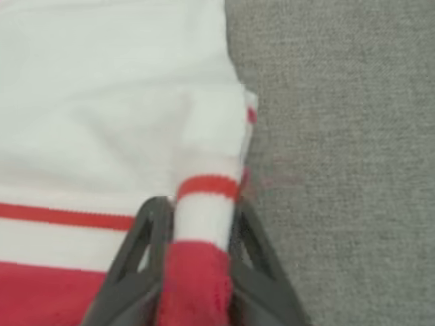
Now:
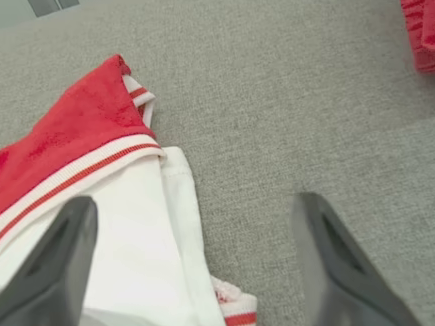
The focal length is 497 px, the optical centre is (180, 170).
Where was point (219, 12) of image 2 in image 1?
out of view
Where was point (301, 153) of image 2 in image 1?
[364, 13]
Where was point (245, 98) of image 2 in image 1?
out of view
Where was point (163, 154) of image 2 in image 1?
out of view
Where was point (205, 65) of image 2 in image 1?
out of view
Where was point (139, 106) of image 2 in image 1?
out of view
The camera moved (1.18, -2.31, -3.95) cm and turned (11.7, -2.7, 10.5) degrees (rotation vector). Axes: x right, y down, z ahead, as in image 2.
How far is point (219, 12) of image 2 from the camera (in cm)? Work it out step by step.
In image 1: out of view, so can't triangulate
Depth ≈ 33.3 cm
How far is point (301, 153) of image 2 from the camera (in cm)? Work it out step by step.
In image 1: (364, 13)
Lens distortion: small
Corrected for the turn = (364, 13) rotated by (-11.7, 2.7, -10.5) degrees = (360, 86)
Shift in y = 86 − 153 = -67 px
Pixels from centre = 86 − 170 = -84 px
Depth = (focal length × move down − pixels from centre × move ahead) / shift = (497 × (-2.31) − (-84) × (-3.95)) / (-67) = (-1148.07 − 331.8) / (-67) = -1479.87 / (-67) = 22.1 cm
